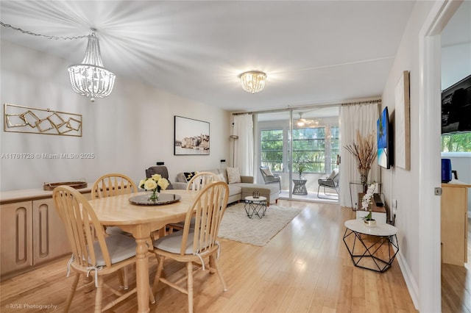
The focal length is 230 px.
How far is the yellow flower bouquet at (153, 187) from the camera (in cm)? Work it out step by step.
Edges: (149, 198), (168, 182)
Actual span ≈ 22.6 cm
Span in pixels = √((168 - 149)² + (198 - 182)²) = 25 px
Distance from the camera = focal length × actual span / span in pixels = 230 × 22.6 / 25 = 207.9 cm
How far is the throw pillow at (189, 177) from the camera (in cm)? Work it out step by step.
Edges: (183, 173), (197, 173)
Actual span ≈ 30.4 cm
Span in pixels = 197 - 183 = 14 px
Distance from the camera = focal length × actual span / span in pixels = 230 × 30.4 / 14 = 499.4 cm
